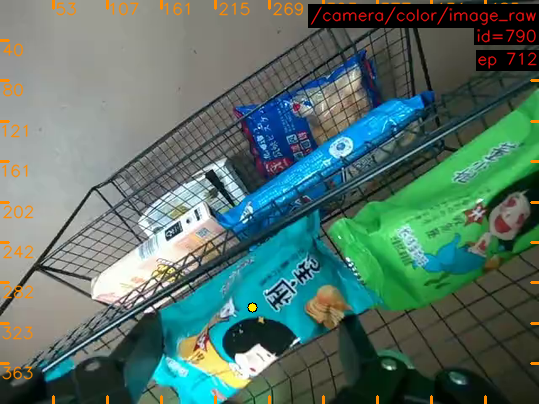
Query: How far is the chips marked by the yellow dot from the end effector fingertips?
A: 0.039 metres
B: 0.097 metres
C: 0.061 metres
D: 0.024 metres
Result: D
